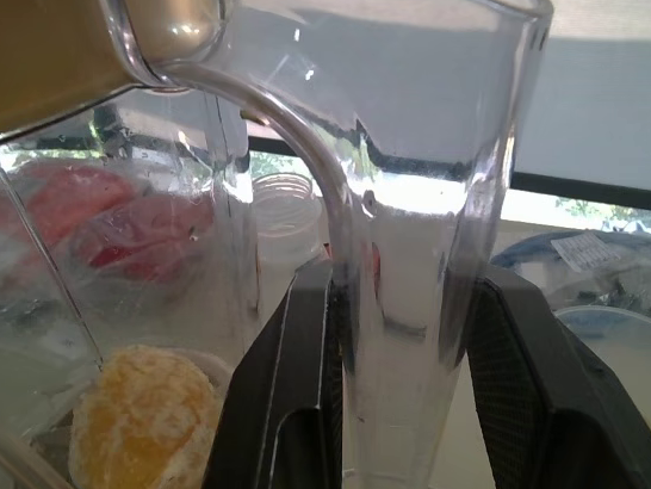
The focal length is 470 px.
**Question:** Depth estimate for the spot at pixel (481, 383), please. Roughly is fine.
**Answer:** About 8 centimetres.

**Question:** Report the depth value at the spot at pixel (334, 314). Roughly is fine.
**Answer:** 7 centimetres, roughly.

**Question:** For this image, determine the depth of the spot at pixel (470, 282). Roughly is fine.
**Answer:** Its depth is about 7 centimetres.

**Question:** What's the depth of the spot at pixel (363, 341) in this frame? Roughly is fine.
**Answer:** I'd estimate 8 centimetres.

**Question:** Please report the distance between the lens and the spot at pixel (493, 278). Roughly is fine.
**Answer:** Depth: 7 centimetres.

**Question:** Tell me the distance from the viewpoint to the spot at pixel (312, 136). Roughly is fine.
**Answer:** The camera is 7 centimetres from the spot at pixel (312, 136).

